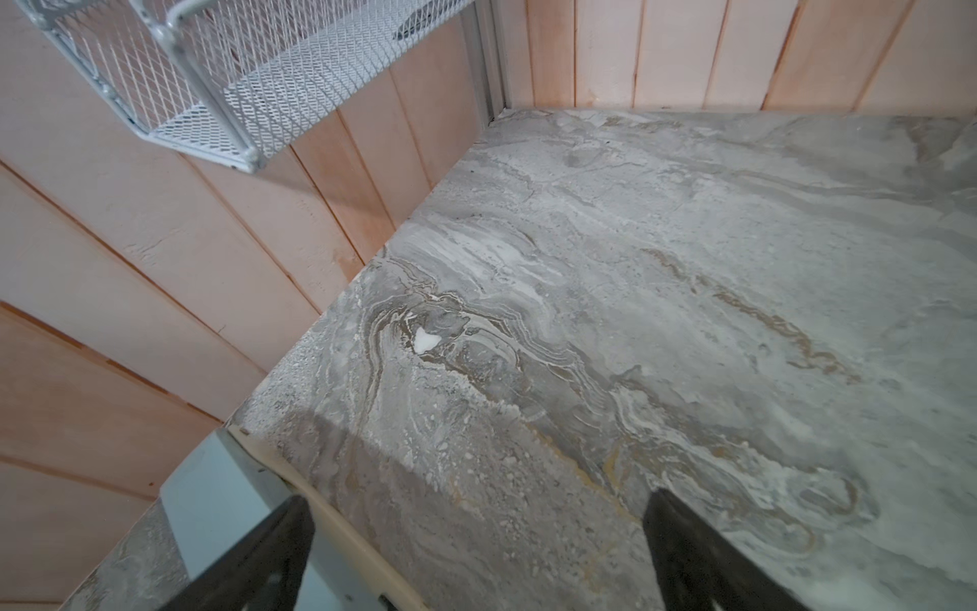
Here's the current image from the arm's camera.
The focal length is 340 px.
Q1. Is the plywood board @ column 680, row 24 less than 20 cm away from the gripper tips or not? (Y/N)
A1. N

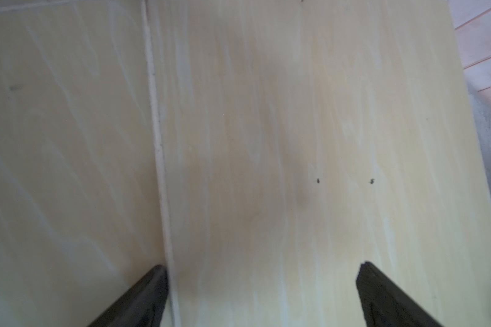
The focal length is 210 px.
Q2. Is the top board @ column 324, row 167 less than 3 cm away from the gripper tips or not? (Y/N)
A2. N

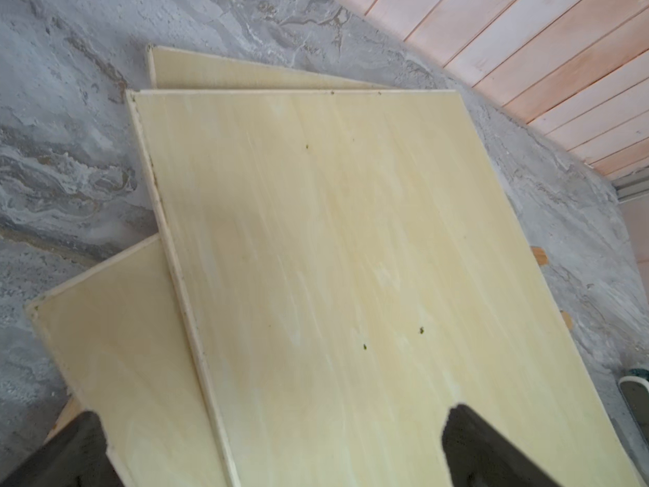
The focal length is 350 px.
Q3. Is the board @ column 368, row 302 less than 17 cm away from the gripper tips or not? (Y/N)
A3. Y

